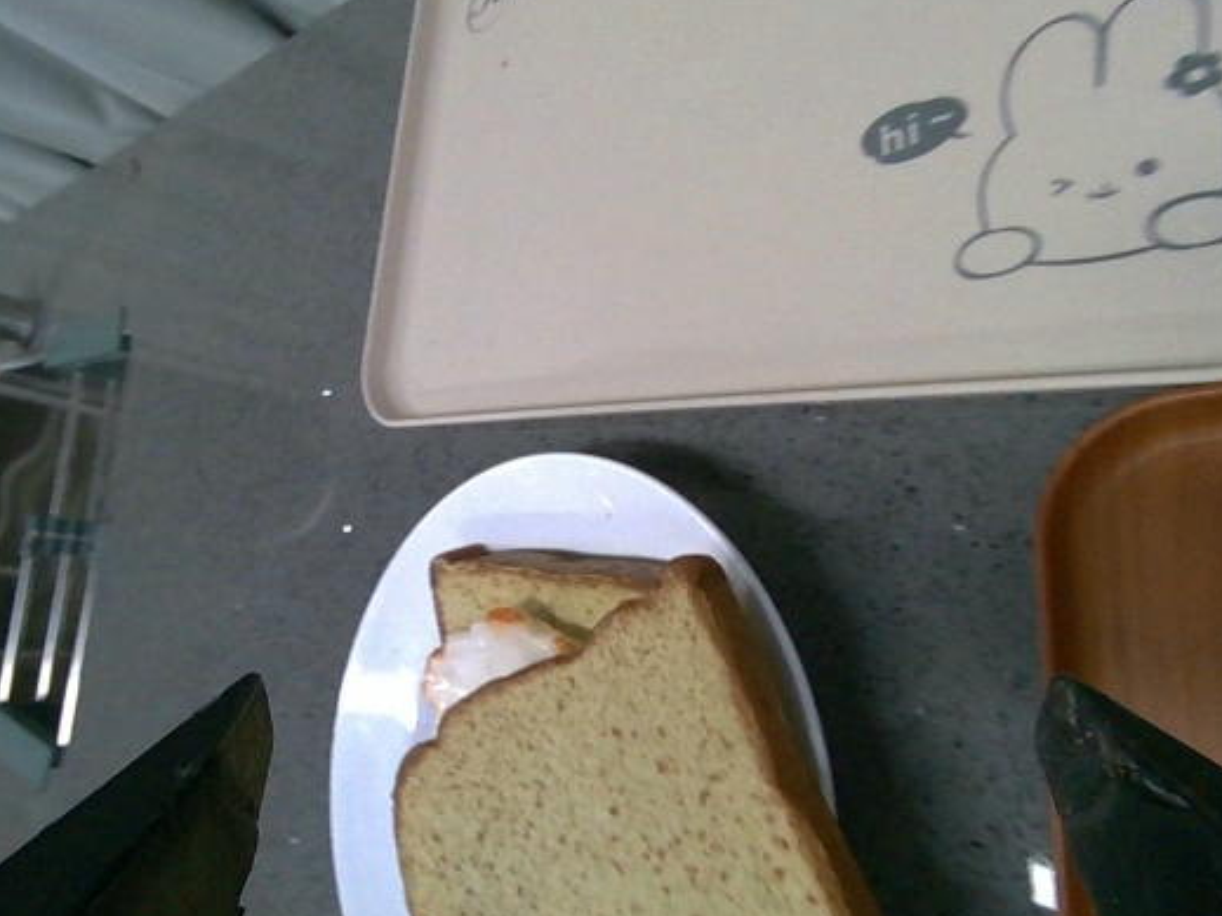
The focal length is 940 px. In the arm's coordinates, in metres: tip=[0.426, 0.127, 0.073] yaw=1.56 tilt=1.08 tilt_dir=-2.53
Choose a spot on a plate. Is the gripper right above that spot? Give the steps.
Plate: pixel (373, 714)
Spot straight below the gripper: (1138, 732)
Offset right in the picture: about -0.272 m
Offset up in the picture: about 0.007 m
Picture right, in the arm's axes = (cos(yaw), sin(yaw)) = (cos(1.56), sin(1.56)) = (0.011, 1.000)
Picture up, in the arm's axes = (-sin(yaw), cos(yaw)) = (-1.000, 0.011)
Move = offset right * picture right + offset up * picture up = -0.272 * (0.011, 1.000) + 0.007 * (-1.000, 0.011) = (-0.010, -0.272) m
Goal = tip + move = (0.426, 0.127) + (-0.010, -0.272) = (0.416, -0.145) m
Length of the move = sqrt((-0.010)^2 + (-0.272)^2) = 0.272 m
Lined up (within 0.02 m)? 0.272 >= 0.02, so no
